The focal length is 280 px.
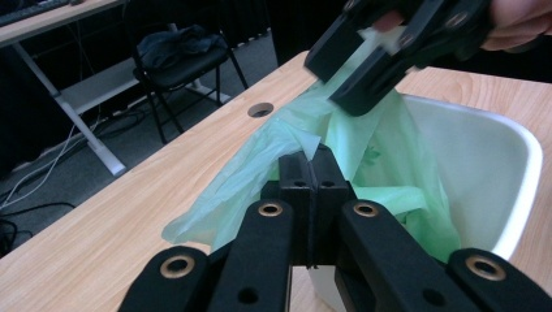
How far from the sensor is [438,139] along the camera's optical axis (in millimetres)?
197

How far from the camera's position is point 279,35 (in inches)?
59.04

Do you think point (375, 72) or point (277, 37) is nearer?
point (375, 72)

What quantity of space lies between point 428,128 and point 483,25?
0.075 meters

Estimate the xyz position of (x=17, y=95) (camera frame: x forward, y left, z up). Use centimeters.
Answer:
(154.3, 141.7, 33.3)

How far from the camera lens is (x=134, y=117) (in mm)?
1932

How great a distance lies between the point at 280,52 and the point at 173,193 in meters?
1.337

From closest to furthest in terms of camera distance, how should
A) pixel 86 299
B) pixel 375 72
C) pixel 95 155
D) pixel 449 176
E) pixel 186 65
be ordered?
pixel 375 72, pixel 449 176, pixel 86 299, pixel 186 65, pixel 95 155

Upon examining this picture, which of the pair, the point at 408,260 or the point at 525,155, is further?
the point at 525,155

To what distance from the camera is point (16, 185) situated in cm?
160.0

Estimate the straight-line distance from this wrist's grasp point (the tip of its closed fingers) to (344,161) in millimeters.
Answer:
36

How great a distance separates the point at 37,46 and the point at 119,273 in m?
1.639

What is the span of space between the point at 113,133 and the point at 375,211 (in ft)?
6.779

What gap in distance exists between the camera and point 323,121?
0.489 ft

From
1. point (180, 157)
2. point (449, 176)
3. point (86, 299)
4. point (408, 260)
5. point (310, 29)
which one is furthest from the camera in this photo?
point (310, 29)

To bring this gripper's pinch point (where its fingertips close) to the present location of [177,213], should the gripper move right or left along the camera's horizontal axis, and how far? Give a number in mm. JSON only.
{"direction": "left", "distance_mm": 139}

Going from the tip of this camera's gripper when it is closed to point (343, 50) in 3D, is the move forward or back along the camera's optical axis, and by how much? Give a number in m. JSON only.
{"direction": "forward", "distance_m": 0.073}

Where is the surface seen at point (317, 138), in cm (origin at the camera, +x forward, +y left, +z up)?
(11.9, -1.8, 0.7)

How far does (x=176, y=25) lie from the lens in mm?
1265

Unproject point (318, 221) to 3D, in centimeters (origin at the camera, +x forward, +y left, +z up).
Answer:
(8.1, -1.3, -1.9)

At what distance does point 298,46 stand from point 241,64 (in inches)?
33.66

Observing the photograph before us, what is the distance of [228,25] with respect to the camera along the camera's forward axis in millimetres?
2304

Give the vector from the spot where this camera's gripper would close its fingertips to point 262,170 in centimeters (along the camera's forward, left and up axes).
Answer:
(0.0, 1.6, 0.1)

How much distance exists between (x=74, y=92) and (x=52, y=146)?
0.483 meters

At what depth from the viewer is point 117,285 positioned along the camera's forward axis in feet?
1.022

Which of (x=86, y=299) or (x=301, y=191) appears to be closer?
(x=301, y=191)

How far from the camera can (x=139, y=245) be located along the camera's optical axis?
0.347m
